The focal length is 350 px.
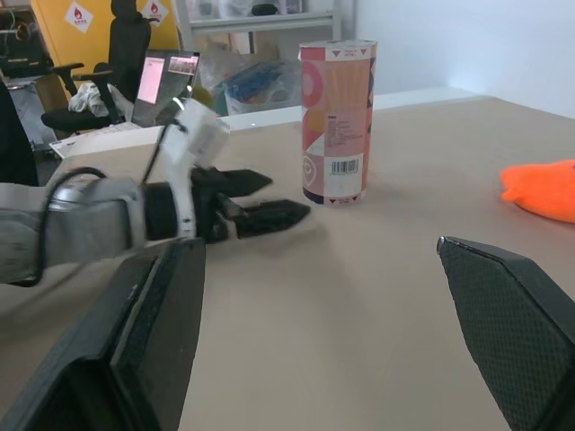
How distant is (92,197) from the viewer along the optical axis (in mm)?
270

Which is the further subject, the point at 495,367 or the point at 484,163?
the point at 484,163

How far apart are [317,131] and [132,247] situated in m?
0.19

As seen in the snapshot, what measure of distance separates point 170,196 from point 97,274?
8.8 centimetres

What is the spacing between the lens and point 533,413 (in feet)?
0.21

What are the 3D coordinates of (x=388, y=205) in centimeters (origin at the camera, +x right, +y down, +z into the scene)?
(10.1, -1.2, 35.9)

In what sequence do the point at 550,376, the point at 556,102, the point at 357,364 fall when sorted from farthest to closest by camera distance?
the point at 556,102 > the point at 357,364 > the point at 550,376

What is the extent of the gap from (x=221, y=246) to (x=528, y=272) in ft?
0.87

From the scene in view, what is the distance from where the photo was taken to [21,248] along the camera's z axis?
243 millimetres

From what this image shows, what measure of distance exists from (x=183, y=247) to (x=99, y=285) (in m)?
0.23

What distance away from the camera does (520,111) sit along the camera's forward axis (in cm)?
62.1

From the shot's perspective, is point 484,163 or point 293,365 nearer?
point 293,365

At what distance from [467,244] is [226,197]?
24.8 centimetres

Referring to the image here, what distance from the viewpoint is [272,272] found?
278 millimetres

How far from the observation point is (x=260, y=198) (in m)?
0.39

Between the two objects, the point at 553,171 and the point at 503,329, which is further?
the point at 553,171

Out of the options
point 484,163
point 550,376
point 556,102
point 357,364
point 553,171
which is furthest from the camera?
point 556,102

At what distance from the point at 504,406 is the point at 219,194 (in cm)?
26.7

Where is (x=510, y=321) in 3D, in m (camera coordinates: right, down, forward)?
(0.045, 0.021, 0.070)

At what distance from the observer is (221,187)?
311mm

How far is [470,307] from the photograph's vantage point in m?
0.09

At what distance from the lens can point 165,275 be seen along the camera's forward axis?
0.234 ft

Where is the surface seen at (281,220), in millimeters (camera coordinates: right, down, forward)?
(-7, 3, 325)
